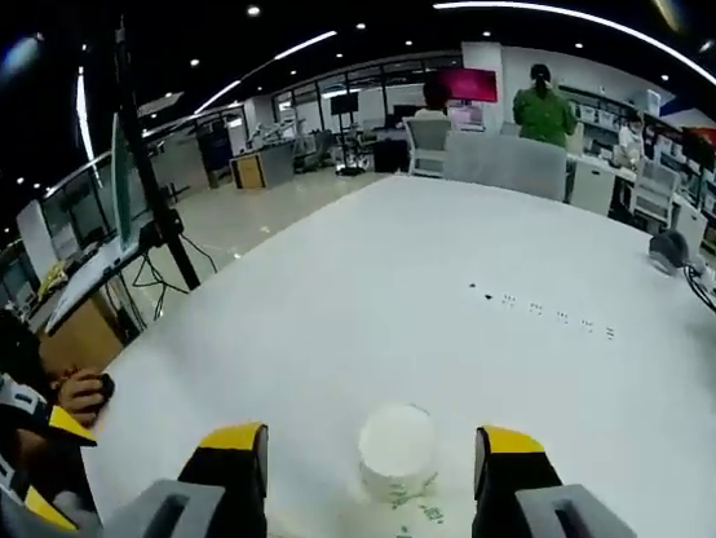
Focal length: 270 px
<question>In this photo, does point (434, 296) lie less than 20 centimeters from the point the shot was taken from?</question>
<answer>no</answer>
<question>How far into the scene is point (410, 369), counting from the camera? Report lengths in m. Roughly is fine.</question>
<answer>approximately 0.28 meters</answer>
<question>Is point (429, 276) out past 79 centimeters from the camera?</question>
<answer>no</answer>
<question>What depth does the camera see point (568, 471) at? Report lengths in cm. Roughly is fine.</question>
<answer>approximately 14 centimeters</answer>
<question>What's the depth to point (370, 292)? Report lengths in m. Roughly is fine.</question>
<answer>approximately 0.41 meters</answer>
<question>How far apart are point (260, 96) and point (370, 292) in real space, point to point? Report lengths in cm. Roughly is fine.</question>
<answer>approximately 698 centimeters</answer>
